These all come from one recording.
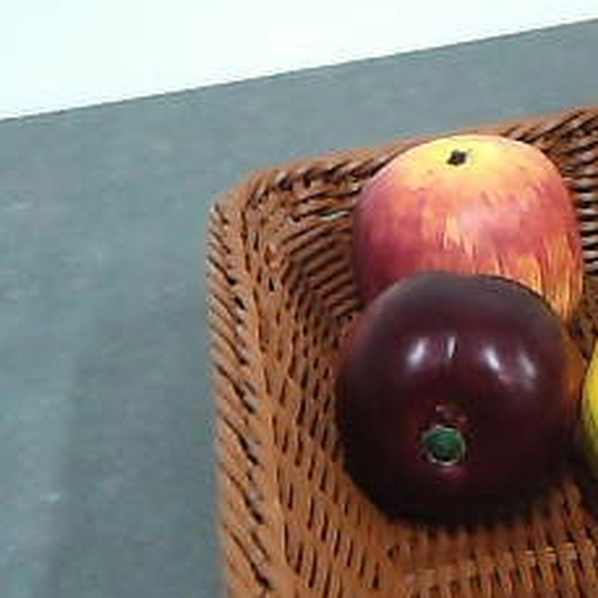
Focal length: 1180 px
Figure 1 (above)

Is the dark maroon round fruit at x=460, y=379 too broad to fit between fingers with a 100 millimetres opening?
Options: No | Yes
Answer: No
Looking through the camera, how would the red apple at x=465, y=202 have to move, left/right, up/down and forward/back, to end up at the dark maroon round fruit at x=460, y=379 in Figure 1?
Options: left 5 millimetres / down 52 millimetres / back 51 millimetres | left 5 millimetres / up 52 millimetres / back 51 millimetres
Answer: left 5 millimetres / down 52 millimetres / back 51 millimetres
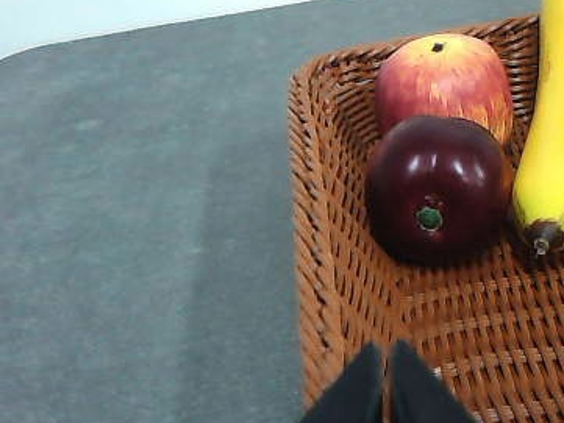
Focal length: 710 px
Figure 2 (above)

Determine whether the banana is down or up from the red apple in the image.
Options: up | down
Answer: down
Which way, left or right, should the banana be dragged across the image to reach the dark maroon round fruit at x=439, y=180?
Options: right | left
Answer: left
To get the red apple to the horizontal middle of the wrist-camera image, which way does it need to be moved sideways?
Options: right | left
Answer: left
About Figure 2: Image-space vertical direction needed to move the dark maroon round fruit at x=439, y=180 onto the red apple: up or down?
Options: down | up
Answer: up
